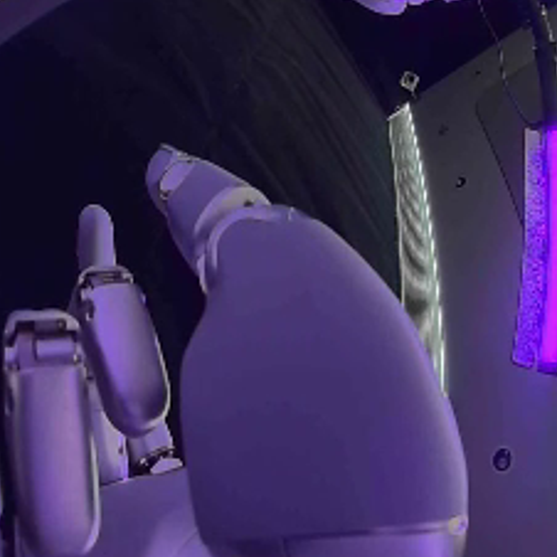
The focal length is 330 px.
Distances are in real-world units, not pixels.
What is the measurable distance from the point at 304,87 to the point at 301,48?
0.329 metres

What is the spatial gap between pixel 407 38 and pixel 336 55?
0.765 meters

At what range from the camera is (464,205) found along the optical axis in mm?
1922

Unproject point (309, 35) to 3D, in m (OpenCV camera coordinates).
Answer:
(0.267, -1.280, 2.045)

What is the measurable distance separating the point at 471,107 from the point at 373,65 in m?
0.989

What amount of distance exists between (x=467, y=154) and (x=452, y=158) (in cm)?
11.6

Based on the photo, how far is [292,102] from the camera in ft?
5.042

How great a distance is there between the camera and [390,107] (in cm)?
305.1

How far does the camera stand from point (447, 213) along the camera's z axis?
200.6 cm

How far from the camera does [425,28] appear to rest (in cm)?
247.1

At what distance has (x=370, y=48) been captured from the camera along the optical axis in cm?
274.5

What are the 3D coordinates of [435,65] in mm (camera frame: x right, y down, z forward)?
(1449, -1446, 2642)

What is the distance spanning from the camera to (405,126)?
279.4 cm

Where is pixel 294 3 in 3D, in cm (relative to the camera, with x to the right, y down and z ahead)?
(19.3, -150.0, 204.6)

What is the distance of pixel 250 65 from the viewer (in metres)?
1.306

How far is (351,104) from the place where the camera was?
2282 millimetres

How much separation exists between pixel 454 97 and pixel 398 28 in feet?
2.182
